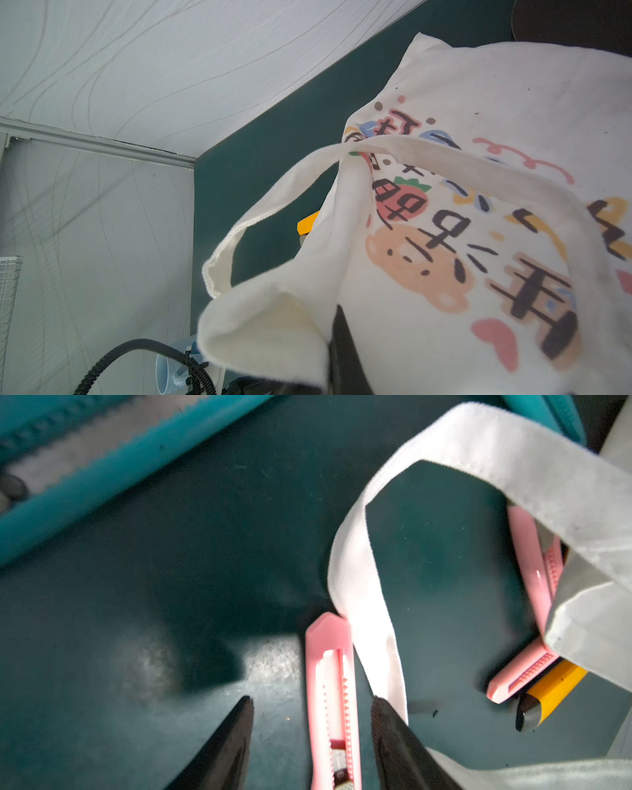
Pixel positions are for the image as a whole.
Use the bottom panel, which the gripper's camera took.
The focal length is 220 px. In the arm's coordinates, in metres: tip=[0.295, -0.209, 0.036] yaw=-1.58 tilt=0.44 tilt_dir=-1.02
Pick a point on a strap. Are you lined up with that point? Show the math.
Strap: at (362, 586)
Going straight down, the gripper lands at: (296, 677)
Offset right in the picture ≈ 0.035 m
Offset up in the picture ≈ 0.045 m
Picture right, in the arm's axes = (cos(yaw), sin(yaw)) = (cos(-1.58), sin(-1.58)) = (-0.009, -1.000)
Picture up, in the arm's axes = (-sin(yaw), cos(yaw)) = (1.000, -0.009)
Move = offset right × picture right + offset up × picture up = 0.035 × (-0.009, -1.000) + 0.045 × (1.000, -0.009) = (0.045, -0.035) m
Goal = tip + move = (0.295, -0.209) + (0.045, -0.035) = (0.340, -0.244) m
Length of the move = √(0.045² + (-0.035)²) = 0.057 m
Lined up (within 0.02 m)? 0.057 ≥ 0.02, so no
